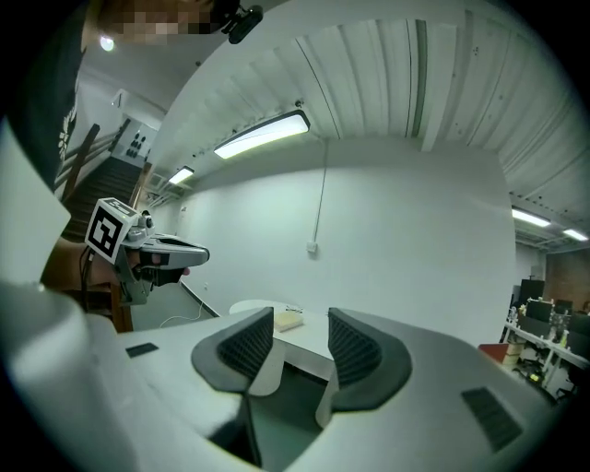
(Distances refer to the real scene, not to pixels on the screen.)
spatial distance pixel (x=395, y=206) to pixel (x=366, y=127) - 0.9 meters
pixel (x=180, y=281)/pixel (x=181, y=192) farther from lens - Pixel (x=181, y=192)
the tan book distance to camera - 0.9 meters
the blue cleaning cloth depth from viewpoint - Not in view
